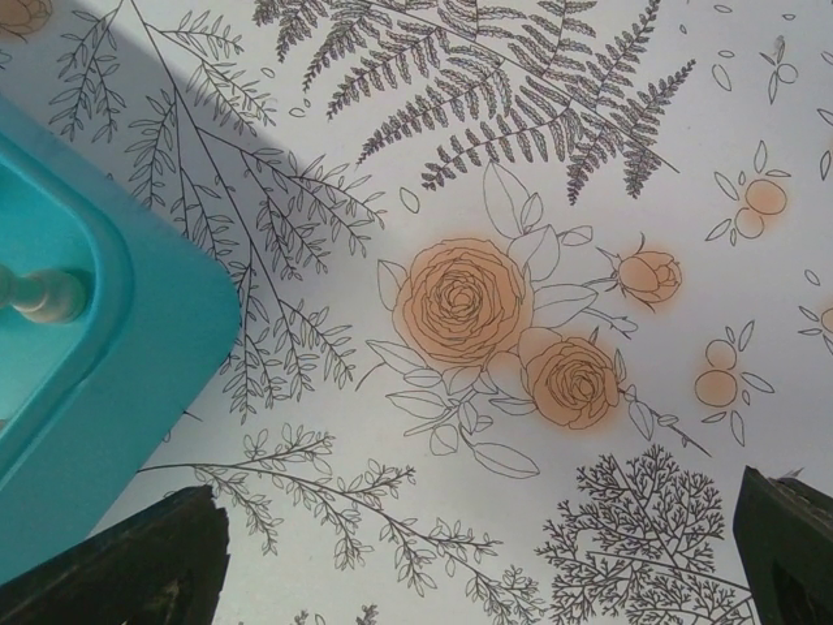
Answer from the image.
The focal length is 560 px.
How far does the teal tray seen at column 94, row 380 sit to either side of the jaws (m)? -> left 0.084
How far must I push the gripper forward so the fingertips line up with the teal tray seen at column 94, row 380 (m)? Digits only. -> 0.026
